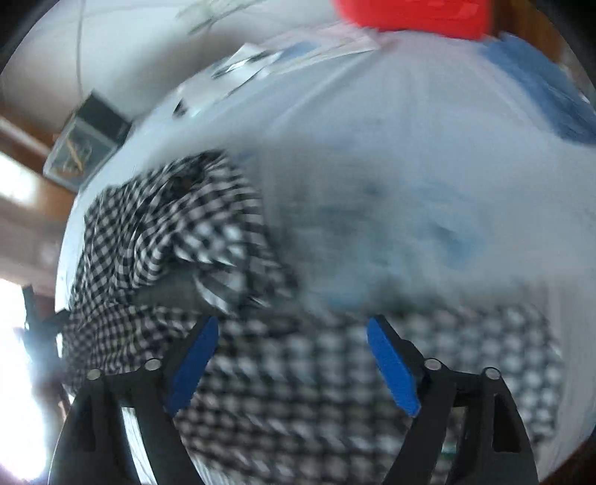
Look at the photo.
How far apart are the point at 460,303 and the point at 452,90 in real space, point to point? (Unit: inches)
10.2 inches
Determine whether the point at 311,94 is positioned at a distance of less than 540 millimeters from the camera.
Yes
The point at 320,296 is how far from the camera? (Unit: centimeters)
18.5 centimeters
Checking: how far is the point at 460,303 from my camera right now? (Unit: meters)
0.142 meters
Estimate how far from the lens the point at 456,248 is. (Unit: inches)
6.0 inches
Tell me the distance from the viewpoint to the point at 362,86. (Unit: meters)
0.224 meters
